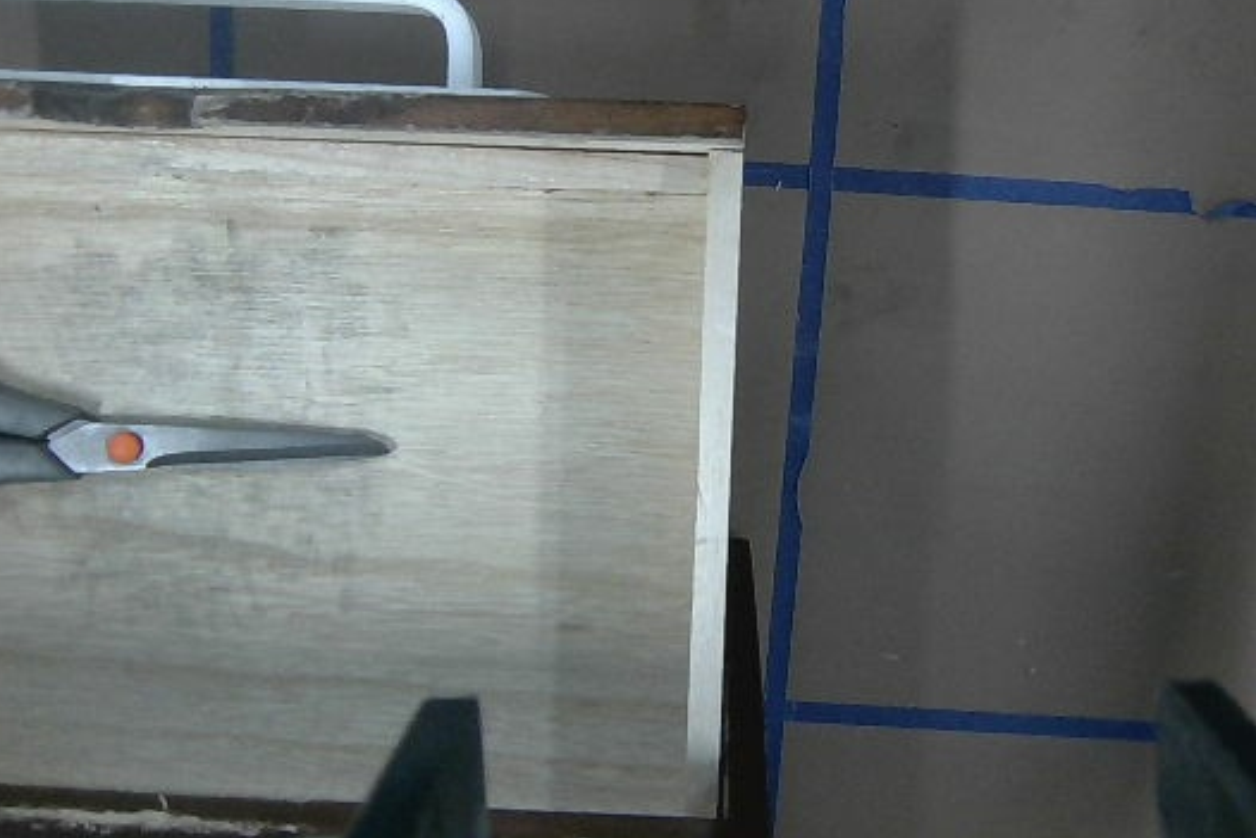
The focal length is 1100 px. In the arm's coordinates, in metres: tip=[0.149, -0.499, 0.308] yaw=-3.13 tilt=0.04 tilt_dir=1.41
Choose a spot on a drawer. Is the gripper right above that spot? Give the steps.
Drawer: pixel (715, 452)
Going straight down, the gripper lands at: (766, 350)
Error right in the picture: about -0.018 m
Error up in the picture: about -0.002 m
Picture right, in the arm's axes = (cos(yaw), sin(yaw)) = (cos(-3.13), sin(-3.13)) = (-1.000, -0.012)
Picture up, in the arm's axes = (-sin(yaw), cos(yaw)) = (0.012, -1.000)
Move = error right * picture right + error up * picture up = -0.018 * (-1.000, -0.012) + (-0.002) * (0.012, -1.000) = (0.018, 0.002) m
New position = tip + move = (0.149, -0.499) + (0.018, 0.002) = (0.167, -0.497) m
Distance to move = sqrt(0.018^2 + 0.002^2) = 0.018 m
Lined up (within 0.02 m)? 0.018 < 0.02, so yes
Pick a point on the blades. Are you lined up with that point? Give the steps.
Blades: pixel (180, 440)
Going straight down, the gripper lands at: (766, 350)
Error right in the picture: about -0.189 m
Error up in the picture: about -0.006 m
Picture right, in the arm's axes = (cos(yaw), sin(yaw)) = (cos(-3.13), sin(-3.13)) = (-1.000, -0.012)
Picture up, in the arm's axes = (-sin(yaw), cos(yaw)) = (0.012, -1.000)
Move = error right * picture right + error up * picture up = -0.189 * (-1.000, -0.012) + (-0.006) * (0.012, -1.000) = (0.189, 0.008) m
New position = tip + move = (0.149, -0.499) + (0.189, 0.008) = (0.338, -0.491) m
Distance to move = sqrt(0.189^2 + 0.008^2) = 0.189 m
Lined up (within 0.02 m)? 0.189 >= 0.02, so no
